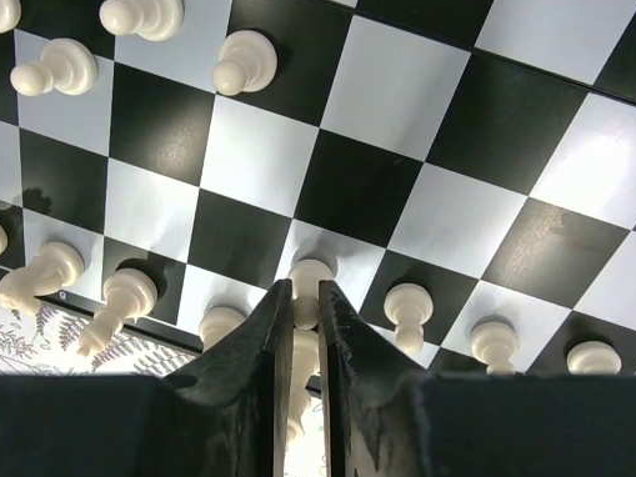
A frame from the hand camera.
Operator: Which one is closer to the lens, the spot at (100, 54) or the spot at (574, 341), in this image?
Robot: the spot at (100, 54)
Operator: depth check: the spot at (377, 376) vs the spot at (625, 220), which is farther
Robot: the spot at (625, 220)
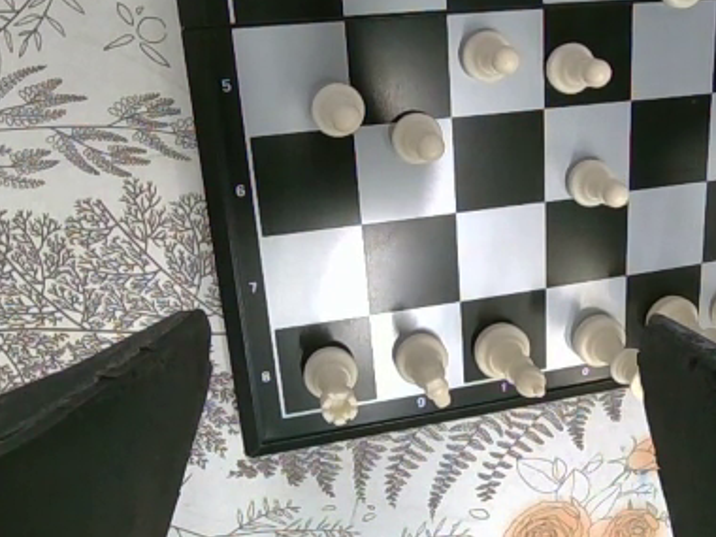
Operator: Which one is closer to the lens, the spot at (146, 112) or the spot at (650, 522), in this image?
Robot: the spot at (146, 112)
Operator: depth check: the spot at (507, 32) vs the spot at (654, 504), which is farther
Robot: the spot at (654, 504)
